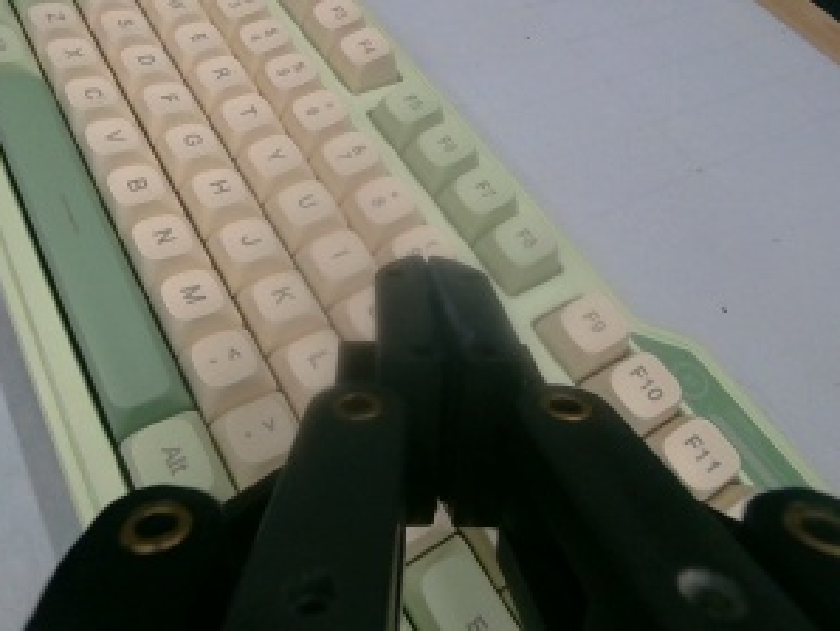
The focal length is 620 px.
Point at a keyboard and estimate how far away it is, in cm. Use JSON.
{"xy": [218, 153], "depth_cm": 17.2}
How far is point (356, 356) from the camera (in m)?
0.09
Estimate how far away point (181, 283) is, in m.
0.15
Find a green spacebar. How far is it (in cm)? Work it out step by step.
Location: (139, 387)
Endpoints: (47, 258), (111, 230)
Span in the image = √((111 − 47)² + (258 − 230)²) = 70 px
Real span ≈ 1.6 cm
Depth = focal length × real span ÷ span in the image = 620 × 1.6 ÷ 70 = 14.2 cm
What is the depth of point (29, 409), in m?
0.15
